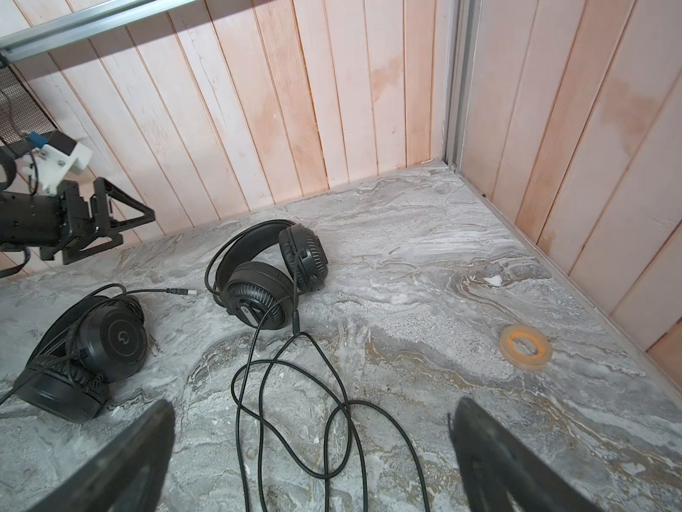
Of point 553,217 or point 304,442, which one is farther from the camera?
point 553,217

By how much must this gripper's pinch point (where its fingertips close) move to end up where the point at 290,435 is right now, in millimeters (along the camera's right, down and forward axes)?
(-47, 141, 228)

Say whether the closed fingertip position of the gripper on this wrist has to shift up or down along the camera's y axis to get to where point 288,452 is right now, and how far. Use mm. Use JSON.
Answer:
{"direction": "down", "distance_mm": 152}

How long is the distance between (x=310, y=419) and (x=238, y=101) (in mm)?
531

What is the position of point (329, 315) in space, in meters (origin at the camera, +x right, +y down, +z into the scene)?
(-0.020, 0.081, 0.421)

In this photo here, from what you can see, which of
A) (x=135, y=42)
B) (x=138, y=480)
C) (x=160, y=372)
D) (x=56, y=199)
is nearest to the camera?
(x=138, y=480)

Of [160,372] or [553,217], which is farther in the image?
[553,217]

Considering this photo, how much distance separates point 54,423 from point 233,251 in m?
0.34

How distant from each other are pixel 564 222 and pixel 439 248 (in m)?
0.17

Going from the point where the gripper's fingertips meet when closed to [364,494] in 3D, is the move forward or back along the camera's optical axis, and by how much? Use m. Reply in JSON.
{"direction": "forward", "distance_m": 0.180}

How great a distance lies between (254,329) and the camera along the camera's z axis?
1.396ft

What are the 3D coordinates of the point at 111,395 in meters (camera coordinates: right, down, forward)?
(-0.333, 0.189, 0.384)

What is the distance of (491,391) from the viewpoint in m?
0.33

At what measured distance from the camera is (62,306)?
53.0 centimetres

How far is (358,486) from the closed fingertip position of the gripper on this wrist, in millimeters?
251

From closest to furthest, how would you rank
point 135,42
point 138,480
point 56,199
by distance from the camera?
point 138,480 → point 56,199 → point 135,42

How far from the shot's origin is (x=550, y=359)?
0.34m

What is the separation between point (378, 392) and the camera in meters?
0.34

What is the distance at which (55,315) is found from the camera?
1.692 ft

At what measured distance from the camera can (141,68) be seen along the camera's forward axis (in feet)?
1.55

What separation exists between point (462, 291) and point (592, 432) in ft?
0.57

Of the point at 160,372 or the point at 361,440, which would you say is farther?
the point at 160,372

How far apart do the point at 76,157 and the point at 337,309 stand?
1.316 ft

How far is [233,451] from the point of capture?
1.044ft

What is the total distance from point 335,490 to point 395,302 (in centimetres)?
21.9

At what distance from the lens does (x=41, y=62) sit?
1.435 ft

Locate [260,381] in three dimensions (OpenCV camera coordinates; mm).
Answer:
(-108, 154, 369)
